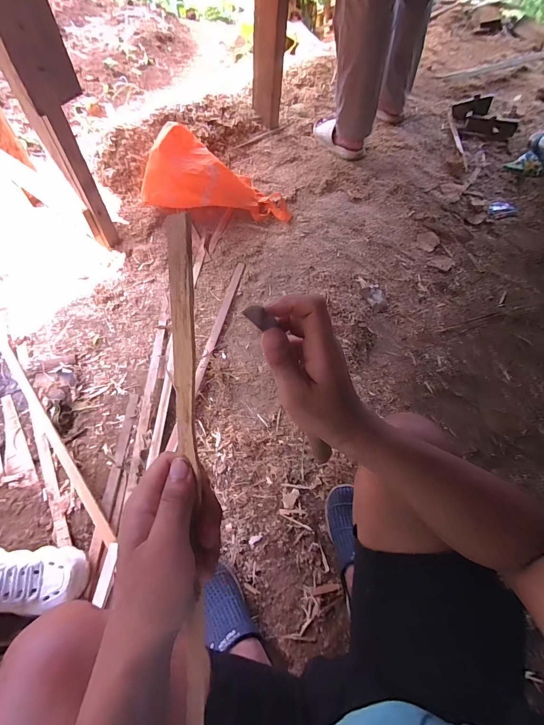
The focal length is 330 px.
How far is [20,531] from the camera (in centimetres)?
68.8

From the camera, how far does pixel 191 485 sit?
0.740ft

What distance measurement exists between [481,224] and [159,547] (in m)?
1.417

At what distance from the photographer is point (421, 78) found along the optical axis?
5.433 ft

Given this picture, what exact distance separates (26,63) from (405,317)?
3.467 feet

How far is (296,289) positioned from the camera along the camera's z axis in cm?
101.5

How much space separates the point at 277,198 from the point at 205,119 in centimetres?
43.1

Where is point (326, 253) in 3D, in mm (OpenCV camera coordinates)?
(182, -365, 1105)

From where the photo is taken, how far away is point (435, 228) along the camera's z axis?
46.22 inches

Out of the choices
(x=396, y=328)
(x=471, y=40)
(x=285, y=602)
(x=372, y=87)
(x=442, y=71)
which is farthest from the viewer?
(x=471, y=40)

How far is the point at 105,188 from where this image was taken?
108.2cm

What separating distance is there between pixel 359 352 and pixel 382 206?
26.17 inches

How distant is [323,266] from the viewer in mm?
1074

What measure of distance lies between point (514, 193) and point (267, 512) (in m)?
1.488

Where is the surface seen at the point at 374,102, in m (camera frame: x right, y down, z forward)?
(0.373, -0.948, 1.202)

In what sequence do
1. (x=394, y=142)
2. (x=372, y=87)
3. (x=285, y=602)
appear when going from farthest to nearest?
(x=394, y=142) > (x=372, y=87) > (x=285, y=602)

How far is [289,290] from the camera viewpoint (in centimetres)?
101.2

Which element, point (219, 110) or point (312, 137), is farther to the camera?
point (312, 137)

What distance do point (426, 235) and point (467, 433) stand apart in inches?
28.13

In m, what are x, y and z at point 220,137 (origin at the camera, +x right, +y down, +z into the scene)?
(-0.205, -0.887, 1.298)

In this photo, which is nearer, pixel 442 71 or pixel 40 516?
pixel 40 516

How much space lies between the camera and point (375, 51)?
42.16 inches
